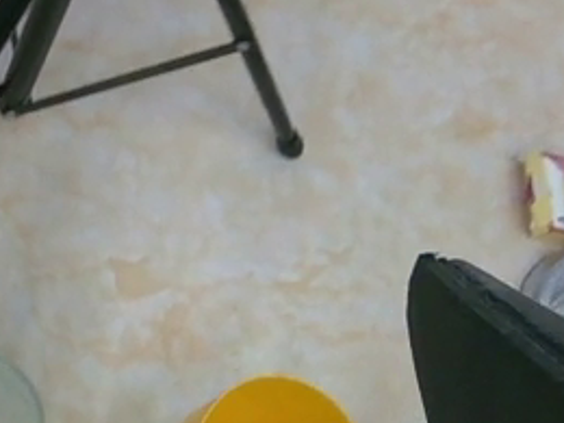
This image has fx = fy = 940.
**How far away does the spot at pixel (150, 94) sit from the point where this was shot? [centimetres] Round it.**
65 centimetres.

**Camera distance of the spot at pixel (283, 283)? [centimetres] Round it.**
64 centimetres.

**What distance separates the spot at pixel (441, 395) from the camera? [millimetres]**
141 millimetres.

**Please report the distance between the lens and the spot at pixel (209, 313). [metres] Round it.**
0.60 metres.

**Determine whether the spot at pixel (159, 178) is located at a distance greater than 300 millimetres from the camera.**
Yep.

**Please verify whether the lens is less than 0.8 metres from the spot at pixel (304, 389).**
Yep.

